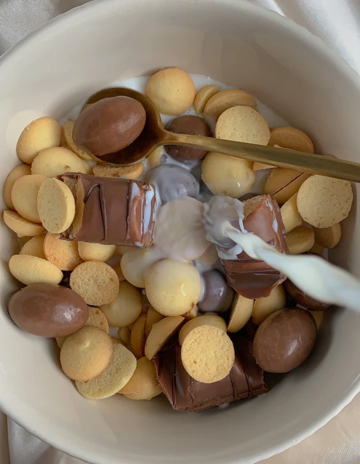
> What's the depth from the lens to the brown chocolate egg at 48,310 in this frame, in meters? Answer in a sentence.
The brown chocolate egg at 48,310 lies at roughly 0.245m from the camera.
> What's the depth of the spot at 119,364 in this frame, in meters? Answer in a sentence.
The spot at 119,364 lies at roughly 0.260m from the camera.
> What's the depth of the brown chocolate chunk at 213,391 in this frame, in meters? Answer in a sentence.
The brown chocolate chunk at 213,391 lies at roughly 0.256m from the camera.
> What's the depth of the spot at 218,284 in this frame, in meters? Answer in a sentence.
The spot at 218,284 lies at roughly 0.270m from the camera.
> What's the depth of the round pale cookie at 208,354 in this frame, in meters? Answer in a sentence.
The round pale cookie at 208,354 lies at roughly 0.255m from the camera.
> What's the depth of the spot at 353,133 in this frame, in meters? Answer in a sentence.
The spot at 353,133 lies at roughly 0.243m from the camera.
